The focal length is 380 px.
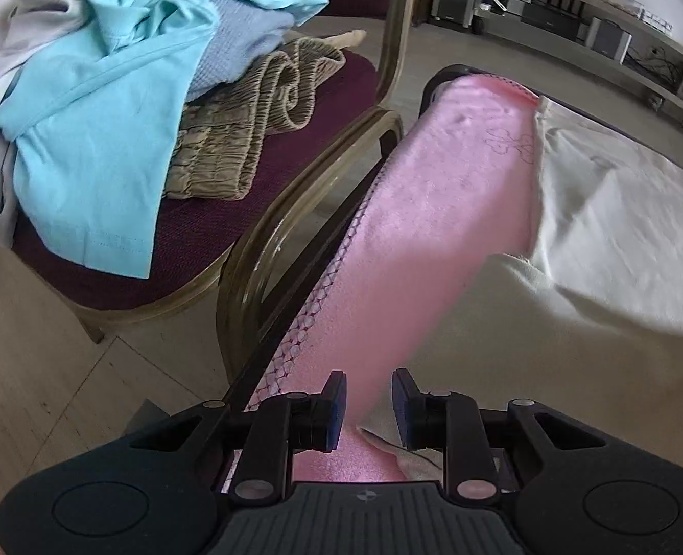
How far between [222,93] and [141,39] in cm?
7.0

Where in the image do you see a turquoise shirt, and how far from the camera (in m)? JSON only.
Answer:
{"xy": [104, 122], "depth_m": 0.157}

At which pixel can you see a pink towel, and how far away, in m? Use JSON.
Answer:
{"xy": [437, 214], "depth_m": 0.279}

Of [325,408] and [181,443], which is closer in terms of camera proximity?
[181,443]

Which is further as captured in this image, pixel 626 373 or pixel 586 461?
pixel 626 373

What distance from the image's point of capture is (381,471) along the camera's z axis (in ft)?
0.553

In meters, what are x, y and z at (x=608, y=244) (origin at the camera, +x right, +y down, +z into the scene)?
(0.226, -0.030, 0.266)

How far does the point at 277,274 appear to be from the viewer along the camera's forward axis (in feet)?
0.829

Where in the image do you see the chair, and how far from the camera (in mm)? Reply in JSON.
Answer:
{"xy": [314, 193], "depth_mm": 272}

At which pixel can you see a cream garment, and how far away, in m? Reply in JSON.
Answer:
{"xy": [636, 234], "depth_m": 0.280}

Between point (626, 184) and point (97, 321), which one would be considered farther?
point (626, 184)

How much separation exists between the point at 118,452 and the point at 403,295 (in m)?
0.191

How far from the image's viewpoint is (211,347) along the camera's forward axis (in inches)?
23.89

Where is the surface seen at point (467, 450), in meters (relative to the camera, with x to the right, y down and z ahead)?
(0.026, 0.036, 0.071)

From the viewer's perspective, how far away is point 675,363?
0.187 metres

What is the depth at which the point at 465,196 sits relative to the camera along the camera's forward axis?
294 millimetres

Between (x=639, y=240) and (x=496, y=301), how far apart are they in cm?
19.9

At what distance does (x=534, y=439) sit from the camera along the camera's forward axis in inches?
2.77

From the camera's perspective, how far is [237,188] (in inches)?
7.42

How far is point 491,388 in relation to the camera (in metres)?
0.187

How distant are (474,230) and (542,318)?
9.3 centimetres
